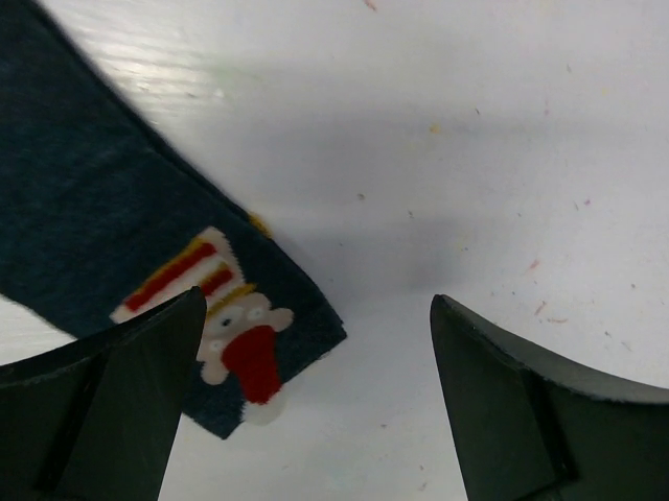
need distance the point at (94, 209) to the spot at pixel (148, 77)
In m, please. 0.052 m
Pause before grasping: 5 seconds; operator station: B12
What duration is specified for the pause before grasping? 5 seconds
Is the spot at pixel (642, 89) nearer the camera than the point at (94, 209), or is it the reverse? The point at (94, 209)
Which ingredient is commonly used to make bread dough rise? Yeast
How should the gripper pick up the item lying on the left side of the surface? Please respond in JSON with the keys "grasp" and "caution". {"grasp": "pinch a corner or edge of the fabric and lift slowly", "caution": "avoid pulling on the decoration"}
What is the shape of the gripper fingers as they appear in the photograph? Each gripper finger appears wedge-like, tapering towards a tip near the middle of the view.
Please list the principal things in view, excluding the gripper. Dark decorated fabric item, white speckled surface
